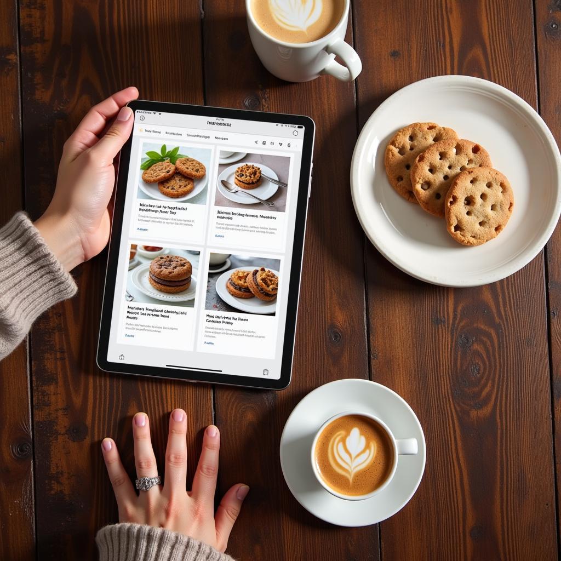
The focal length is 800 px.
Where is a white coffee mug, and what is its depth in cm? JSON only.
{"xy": [395, 445], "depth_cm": 70.6}
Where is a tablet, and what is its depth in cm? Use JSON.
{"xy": [207, 246], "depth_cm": 75.7}
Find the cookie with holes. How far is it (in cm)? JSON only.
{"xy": [444, 170], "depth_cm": 74.0}
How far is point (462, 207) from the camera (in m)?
0.735
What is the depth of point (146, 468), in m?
0.750
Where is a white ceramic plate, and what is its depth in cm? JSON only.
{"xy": [311, 424], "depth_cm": 74.5}
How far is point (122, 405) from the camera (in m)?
0.765
